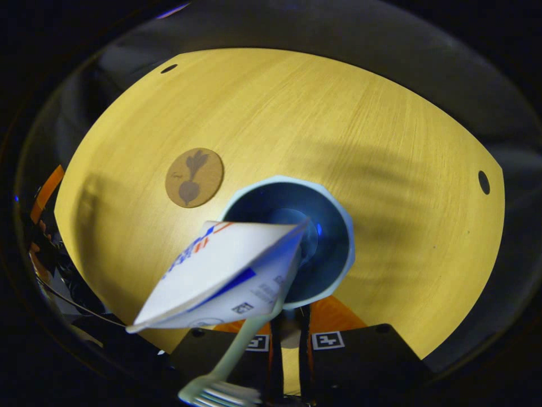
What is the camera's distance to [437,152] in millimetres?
185

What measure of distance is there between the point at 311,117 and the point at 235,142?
0.349 feet

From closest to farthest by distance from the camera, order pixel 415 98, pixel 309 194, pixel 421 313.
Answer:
pixel 309 194, pixel 421 313, pixel 415 98

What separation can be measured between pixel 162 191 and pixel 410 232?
0.312 m

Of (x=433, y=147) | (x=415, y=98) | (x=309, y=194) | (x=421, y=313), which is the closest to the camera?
(x=309, y=194)

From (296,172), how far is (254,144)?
6.5 cm

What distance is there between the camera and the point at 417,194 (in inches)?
6.83

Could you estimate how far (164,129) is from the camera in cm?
23.5

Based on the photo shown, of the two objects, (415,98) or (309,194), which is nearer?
(309,194)

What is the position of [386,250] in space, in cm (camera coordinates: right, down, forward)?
(12.6, 5.9, 16.4)

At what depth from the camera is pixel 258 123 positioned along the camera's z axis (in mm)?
216

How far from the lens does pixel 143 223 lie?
0.662ft

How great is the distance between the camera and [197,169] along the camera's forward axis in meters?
0.205

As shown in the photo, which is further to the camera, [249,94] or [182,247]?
[249,94]

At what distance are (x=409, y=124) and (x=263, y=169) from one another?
9.69 inches

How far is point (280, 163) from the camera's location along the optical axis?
0.654 feet

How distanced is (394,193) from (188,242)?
0.249 metres

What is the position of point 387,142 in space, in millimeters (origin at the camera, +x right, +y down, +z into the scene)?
(154, -96, 194)

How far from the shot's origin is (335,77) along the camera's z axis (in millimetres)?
233

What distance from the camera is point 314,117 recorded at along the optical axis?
0.212 metres

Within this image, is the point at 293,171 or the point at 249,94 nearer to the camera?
the point at 293,171

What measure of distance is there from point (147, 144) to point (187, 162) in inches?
4.38

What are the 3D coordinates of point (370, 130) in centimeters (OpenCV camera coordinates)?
(13.1, -11.3, 20.0)
